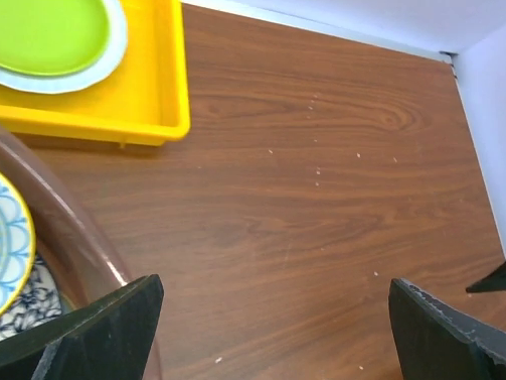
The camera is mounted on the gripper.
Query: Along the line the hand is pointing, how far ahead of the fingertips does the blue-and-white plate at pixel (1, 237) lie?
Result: 8.3 cm
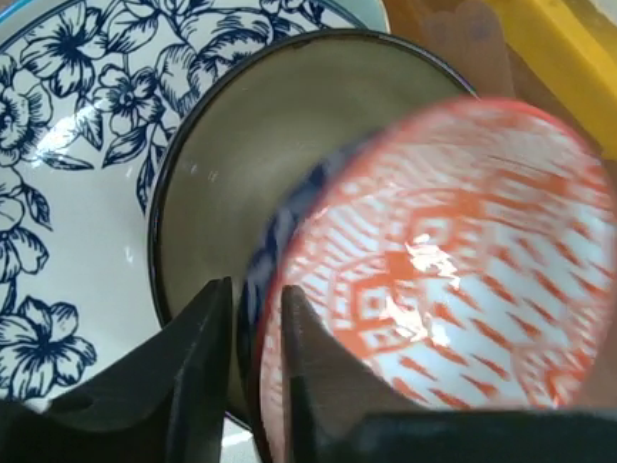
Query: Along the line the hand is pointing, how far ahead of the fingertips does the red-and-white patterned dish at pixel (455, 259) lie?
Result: 1.7 cm
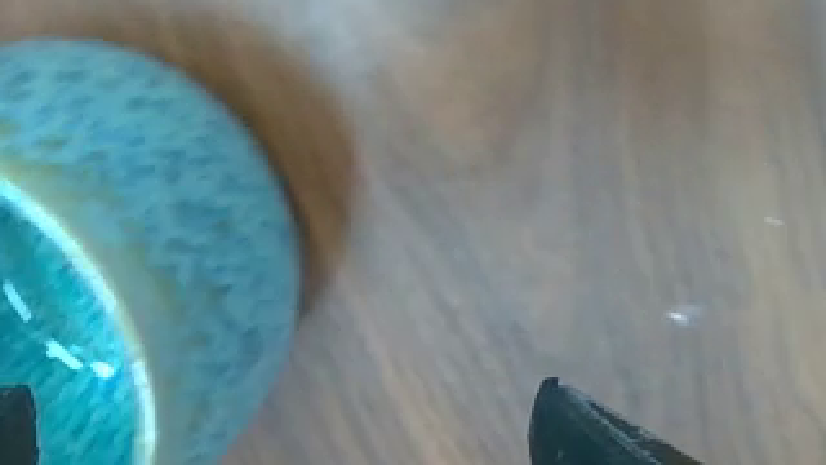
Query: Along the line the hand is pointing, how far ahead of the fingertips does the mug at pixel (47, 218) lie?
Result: 3.7 cm
